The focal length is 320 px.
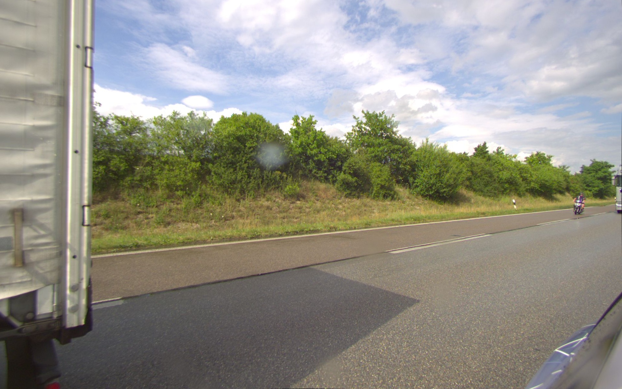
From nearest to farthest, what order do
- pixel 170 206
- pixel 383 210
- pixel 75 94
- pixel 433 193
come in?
1. pixel 75 94
2. pixel 170 206
3. pixel 383 210
4. pixel 433 193

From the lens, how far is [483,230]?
41.0 feet

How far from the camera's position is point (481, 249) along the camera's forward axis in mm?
8420

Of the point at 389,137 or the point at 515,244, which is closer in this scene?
the point at 515,244

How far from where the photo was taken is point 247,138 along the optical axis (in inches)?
785

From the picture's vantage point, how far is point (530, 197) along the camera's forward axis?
44860 mm

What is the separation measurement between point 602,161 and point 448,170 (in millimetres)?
75457

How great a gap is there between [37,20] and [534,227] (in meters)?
16.5

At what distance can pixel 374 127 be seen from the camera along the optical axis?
28883 millimetres

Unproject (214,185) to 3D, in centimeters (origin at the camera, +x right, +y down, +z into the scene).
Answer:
(-506, -29, 1756)

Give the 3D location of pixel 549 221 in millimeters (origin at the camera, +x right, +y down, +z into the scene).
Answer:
(12433, 1515, 16500)

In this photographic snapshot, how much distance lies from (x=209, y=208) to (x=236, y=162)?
3.89 meters

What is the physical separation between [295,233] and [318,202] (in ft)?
31.2

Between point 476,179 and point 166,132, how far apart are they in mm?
34542

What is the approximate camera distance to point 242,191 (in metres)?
18.5

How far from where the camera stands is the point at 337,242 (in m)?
9.15

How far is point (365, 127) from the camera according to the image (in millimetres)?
30014

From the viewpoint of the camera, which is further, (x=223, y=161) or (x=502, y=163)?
(x=502, y=163)

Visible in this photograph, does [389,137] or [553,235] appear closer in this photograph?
[553,235]

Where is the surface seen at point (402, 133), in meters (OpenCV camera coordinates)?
(8.60, -4.92, 28.84)

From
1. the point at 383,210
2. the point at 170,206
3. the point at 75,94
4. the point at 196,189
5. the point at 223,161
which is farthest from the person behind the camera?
the point at 383,210

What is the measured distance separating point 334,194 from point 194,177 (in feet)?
31.5

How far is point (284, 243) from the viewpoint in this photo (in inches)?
359
